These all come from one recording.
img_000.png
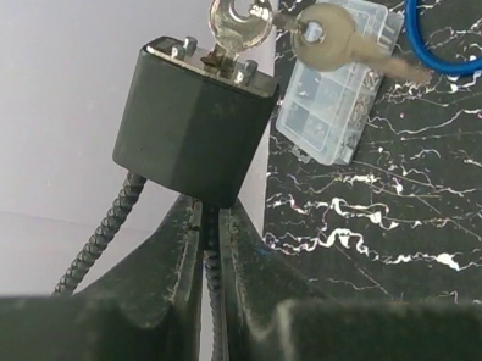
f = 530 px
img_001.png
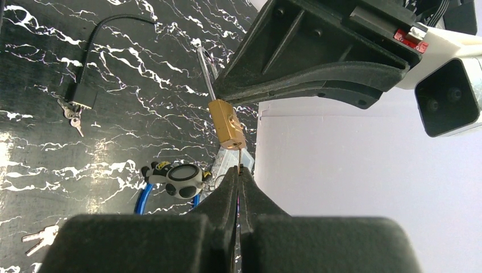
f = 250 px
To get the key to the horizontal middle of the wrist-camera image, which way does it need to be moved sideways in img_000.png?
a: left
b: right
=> a
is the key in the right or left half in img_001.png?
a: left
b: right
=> a
